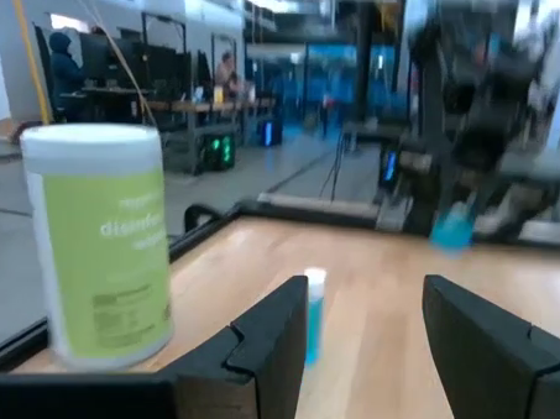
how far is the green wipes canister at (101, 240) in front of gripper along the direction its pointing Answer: 21.2 centimetres.
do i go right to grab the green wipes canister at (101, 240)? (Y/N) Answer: N.
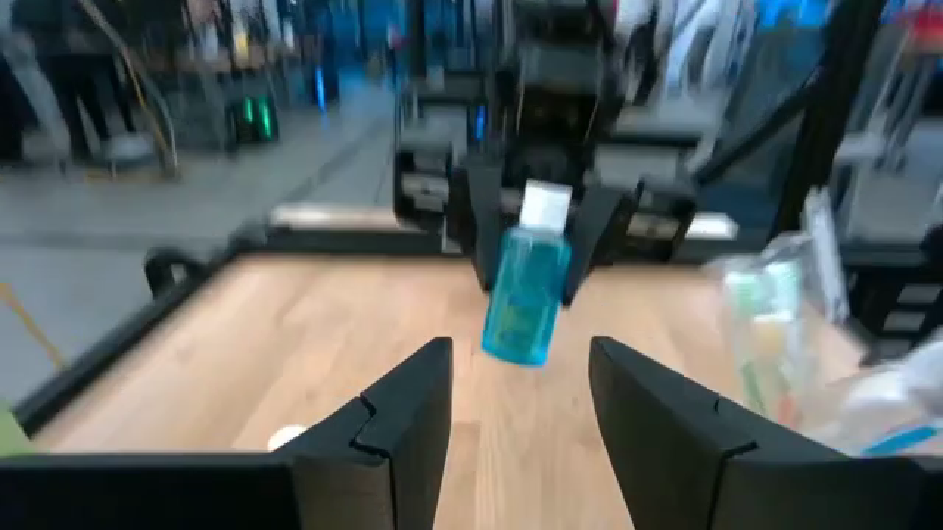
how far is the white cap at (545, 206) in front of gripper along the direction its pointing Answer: 13.2 centimetres.
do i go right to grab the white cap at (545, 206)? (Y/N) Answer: Y.
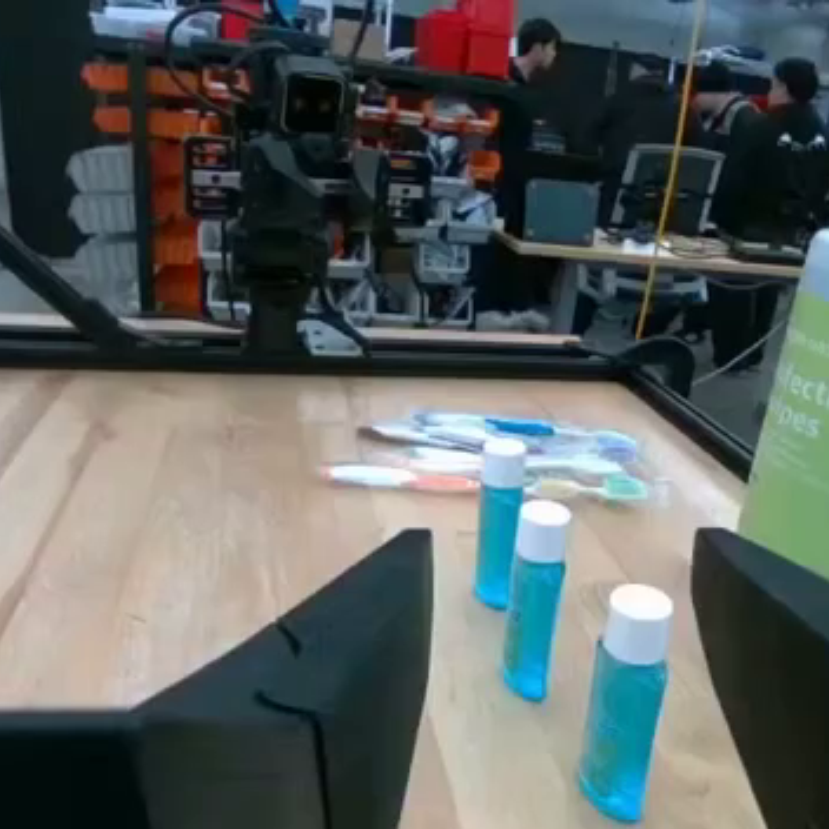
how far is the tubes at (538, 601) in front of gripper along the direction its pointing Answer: 18.8 centimetres.
